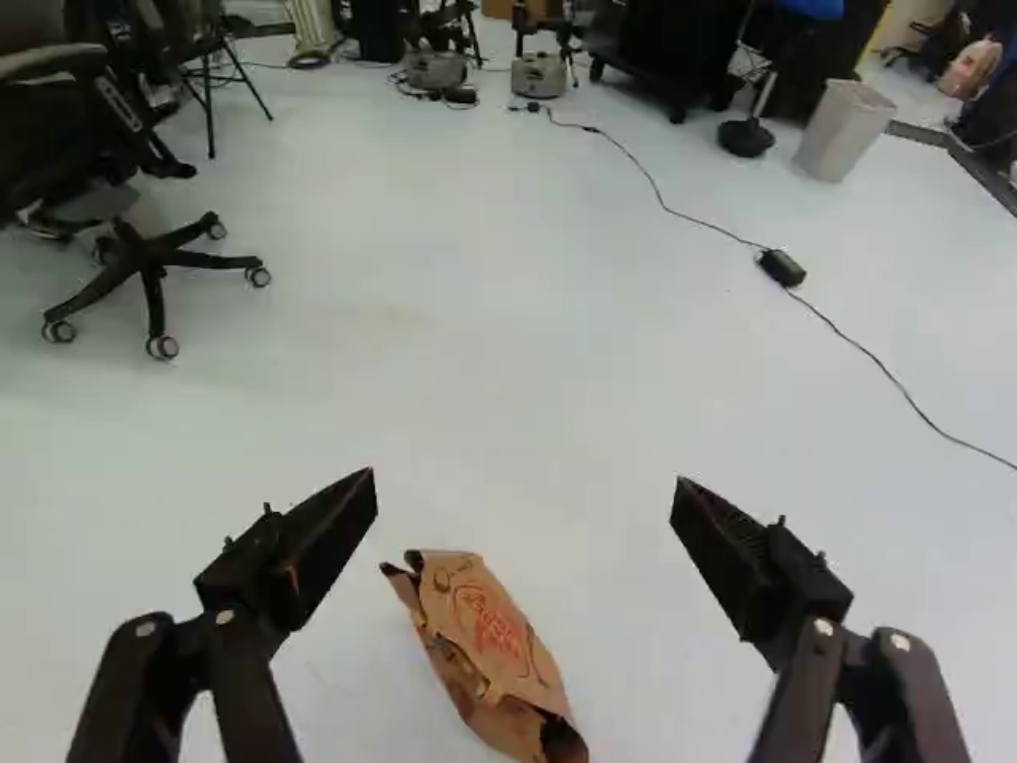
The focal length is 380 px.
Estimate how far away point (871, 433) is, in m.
1.142
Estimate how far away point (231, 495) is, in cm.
93.9
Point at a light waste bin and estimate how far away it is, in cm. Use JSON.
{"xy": [842, 131], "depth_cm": 187.6}
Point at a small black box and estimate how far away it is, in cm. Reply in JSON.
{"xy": [782, 267], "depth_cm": 150.5}
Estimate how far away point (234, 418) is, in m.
1.055
